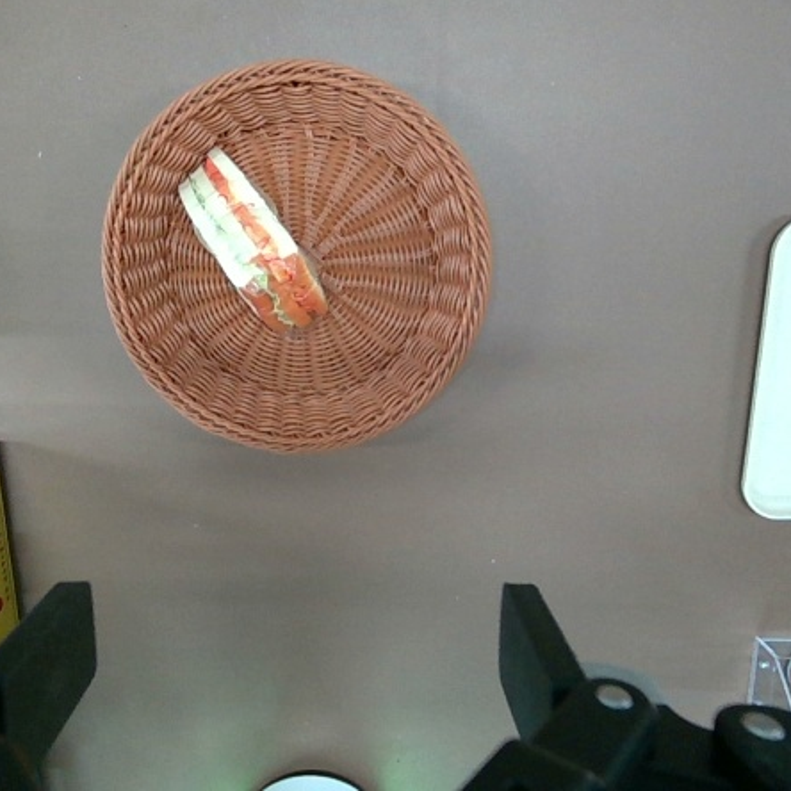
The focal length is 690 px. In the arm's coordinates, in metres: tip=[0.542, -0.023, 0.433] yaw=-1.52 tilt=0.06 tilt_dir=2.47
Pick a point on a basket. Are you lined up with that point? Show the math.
Basket: pixel (405, 321)
Where the gripper would land: (356, 329)
Offset right in the image ≈ 0.039 m
Offset up in the image ≈ 0.006 m
Image right, in the arm's axes = (cos(yaw), sin(yaw)) = (cos(-1.52), sin(-1.52)) = (0.051, -0.999)
Image up, in the arm's axes = (-sin(yaw), cos(yaw)) = (0.999, 0.051)
Move = offset right × image right + offset up × image up = 0.039 × (0.051, -0.999) + 0.006 × (0.999, 0.051) = (0.008, -0.039) m
New position = tip + move = (0.542, -0.023) + (0.008, -0.039) = (0.550, -0.062) m
Length of the move = √(0.008² + (-0.039)²) = 0.040 m
Lined up (within 0.02 m)? 0.040 ≥ 0.02, so no
